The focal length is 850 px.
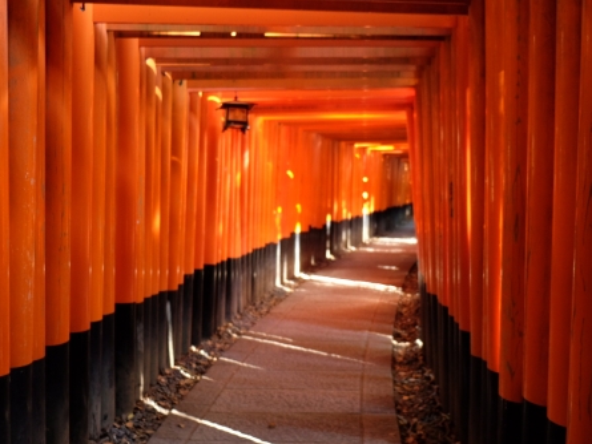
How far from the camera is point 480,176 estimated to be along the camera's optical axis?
5671 mm

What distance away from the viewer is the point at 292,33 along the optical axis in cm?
725

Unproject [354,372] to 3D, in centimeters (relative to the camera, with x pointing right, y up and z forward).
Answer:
(68, -176, 991)

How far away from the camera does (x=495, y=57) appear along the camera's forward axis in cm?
490

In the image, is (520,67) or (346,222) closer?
(520,67)

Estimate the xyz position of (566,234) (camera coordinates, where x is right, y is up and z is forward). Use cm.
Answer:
(113, -5, 354)

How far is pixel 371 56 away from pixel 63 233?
395 cm

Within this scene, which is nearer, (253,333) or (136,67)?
(136,67)

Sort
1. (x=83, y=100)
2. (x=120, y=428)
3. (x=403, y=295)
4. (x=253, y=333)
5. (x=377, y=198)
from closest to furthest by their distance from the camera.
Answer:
(x=83, y=100) < (x=120, y=428) < (x=253, y=333) < (x=403, y=295) < (x=377, y=198)

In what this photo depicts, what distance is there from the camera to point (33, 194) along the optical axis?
5.29m

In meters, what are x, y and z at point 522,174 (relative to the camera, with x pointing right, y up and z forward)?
(1.16, 0.24, 4.35)

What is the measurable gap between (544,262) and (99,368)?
4305mm

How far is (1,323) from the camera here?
15.7 ft

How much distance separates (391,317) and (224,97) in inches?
194

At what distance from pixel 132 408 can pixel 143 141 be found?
252 cm

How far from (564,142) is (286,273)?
1593 centimetres

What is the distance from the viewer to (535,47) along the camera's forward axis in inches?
155

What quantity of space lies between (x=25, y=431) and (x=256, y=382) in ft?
14.5

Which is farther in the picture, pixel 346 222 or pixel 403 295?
pixel 346 222

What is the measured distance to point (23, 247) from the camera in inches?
203

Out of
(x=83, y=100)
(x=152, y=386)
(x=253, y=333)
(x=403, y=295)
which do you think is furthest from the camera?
(x=403, y=295)

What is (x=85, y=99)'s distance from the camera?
20.9ft

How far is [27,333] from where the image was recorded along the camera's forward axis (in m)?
5.20
